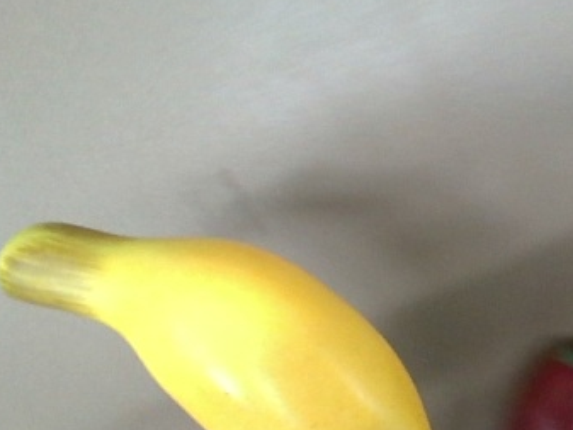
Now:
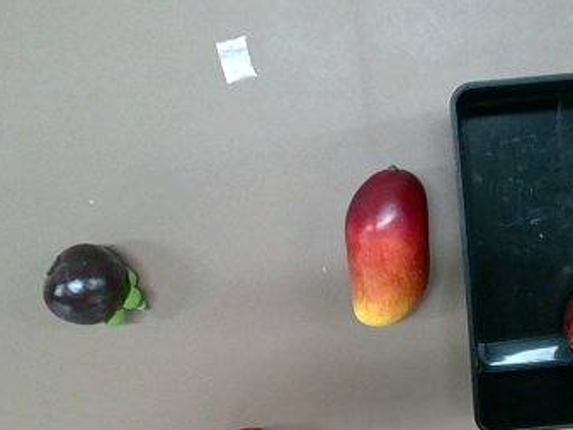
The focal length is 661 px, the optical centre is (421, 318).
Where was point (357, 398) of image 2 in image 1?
out of view
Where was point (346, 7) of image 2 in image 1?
[396, 59]
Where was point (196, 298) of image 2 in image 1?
out of view
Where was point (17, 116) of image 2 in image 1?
out of view
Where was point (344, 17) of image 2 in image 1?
[397, 80]
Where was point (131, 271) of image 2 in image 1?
out of view
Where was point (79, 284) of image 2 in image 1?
out of view
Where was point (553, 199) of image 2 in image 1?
out of view
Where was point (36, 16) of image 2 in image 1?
out of view
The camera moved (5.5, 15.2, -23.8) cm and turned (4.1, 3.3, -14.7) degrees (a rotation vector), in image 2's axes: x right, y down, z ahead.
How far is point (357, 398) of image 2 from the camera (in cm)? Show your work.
In image 1: out of view, so can't triangulate
Depth by eye: about 57.3 cm
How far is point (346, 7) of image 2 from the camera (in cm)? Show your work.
In image 1: (396, 59)
Lens distortion: small
With the camera's turn undone = (396, 59) rotated by (-4.1, -3.3, 14.7) degrees = (418, 109)
Shift in y = 109 - 7 = 102 px
Pixels from centre = 109 - 318 = -209 px
Depth = (focal length * move down - pixels from centre * move ahead) / shift = (661 * 15.2 - (-209) * (-23.8)) / 102 = (10047.2 - 4974.2) / 102 = 5073 / 102 = 49.7 cm
